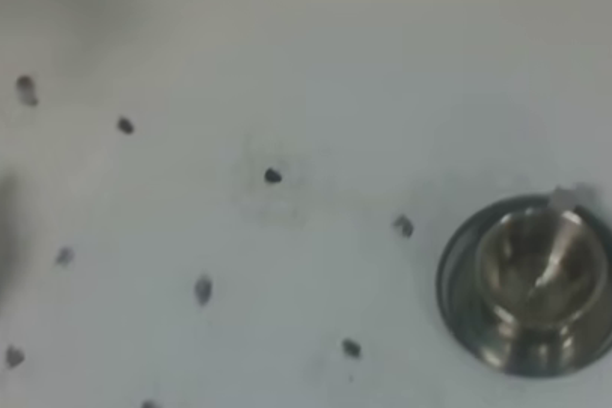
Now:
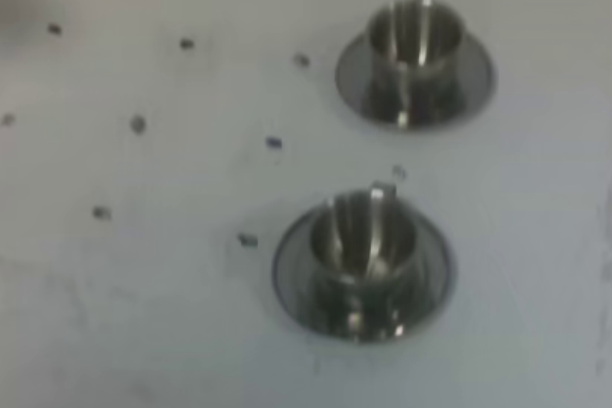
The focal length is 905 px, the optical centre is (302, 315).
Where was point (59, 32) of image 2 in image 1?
[131, 131]
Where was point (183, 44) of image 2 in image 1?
[268, 176]
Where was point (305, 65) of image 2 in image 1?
[406, 235]
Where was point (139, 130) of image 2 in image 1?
[203, 298]
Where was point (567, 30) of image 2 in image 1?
out of view
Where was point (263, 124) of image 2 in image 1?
[344, 318]
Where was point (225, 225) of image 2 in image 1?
out of view
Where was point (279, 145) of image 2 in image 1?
[358, 353]
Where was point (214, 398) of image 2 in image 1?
out of view
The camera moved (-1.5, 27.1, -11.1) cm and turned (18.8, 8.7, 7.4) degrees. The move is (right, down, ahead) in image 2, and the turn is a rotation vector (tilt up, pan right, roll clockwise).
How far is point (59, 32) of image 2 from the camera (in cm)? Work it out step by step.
In image 1: (131, 131)
Lens distortion: small
Corrected for the turn = (131, 131) rotated by (-18.8, -8.7, -7.4) degrees = (-19, 463)
Disparity in y = 463 − 32 = 431 px
Pixels from centre = 463 − 315 = 148 px
Depth = (focal length × move down − pixels from centre × move ahead) / disparity = (905 × 27.1 − 148 × (-11.1)) / 431 = (24525.5 − (-1642.8)) / 431 = 26168.3 / 431 = 60.7 cm
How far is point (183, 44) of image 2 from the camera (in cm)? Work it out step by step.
In image 1: (268, 176)
Lens distortion: small
Corrected for the turn = (268, 176) rotated by (-18.8, -8.7, -7.4) degrees = (129, 491)
Disparity in y = 491 − 44 = 447 px
Pixels from centre = 491 − 315 = 176 px
Depth = (focal length × move down − pixels from centre × move ahead) / disparity = (905 × 27.1 − 176 × (-11.1)) / 447 = (24525.5 − (-1953.6)) / 447 = 26479.1 / 447 = 59.2 cm
